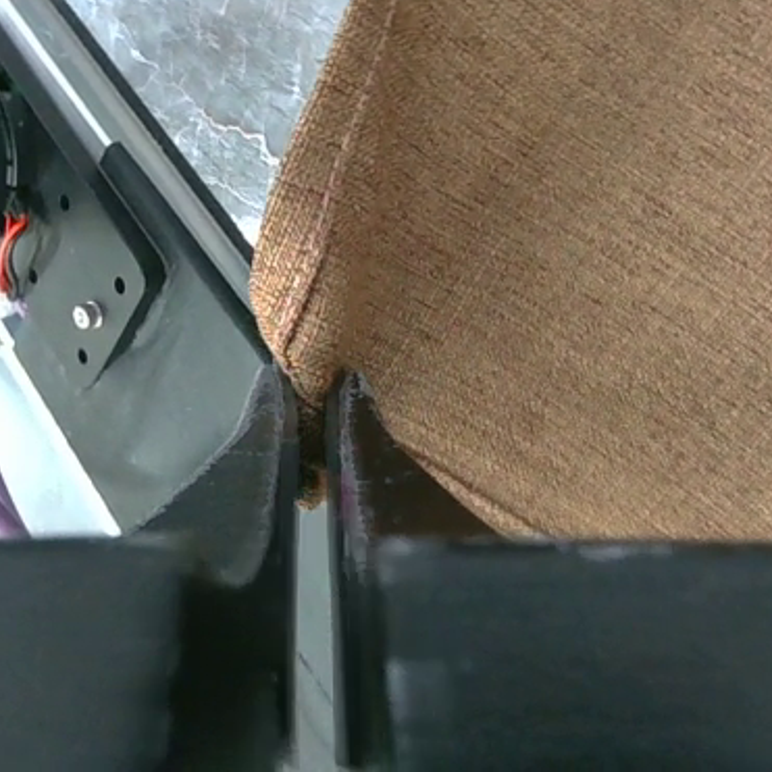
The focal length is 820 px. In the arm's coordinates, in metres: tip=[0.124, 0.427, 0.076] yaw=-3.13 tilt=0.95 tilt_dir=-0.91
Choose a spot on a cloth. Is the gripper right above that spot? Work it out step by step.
Cloth: pixel (635, 200)
Spot straight below the gripper: (389, 363)
Gap right in the picture ≈ 0.039 m
Gap up in the picture ≈ 0.034 m
Picture right, in the arm's axes = (cos(yaw), sin(yaw)) = (cos(-3.13), sin(-3.13)) = (-1.000, -0.012)
Picture up, in the arm's axes = (-sin(yaw), cos(yaw)) = (0.012, -1.000)
Move = gap right × picture right + gap up × picture up = 0.039 × (-1.000, -0.012) + 0.034 × (0.012, -1.000) = (-0.039, -0.034) m
Goal = tip + move = (0.124, 0.427) + (-0.039, -0.034) = (0.085, 0.393) m
Length of the move = √((-0.039)² + (-0.034)²) = 0.052 m
Lined up (within 0.02 m)? 0.052 ≥ 0.02, so no
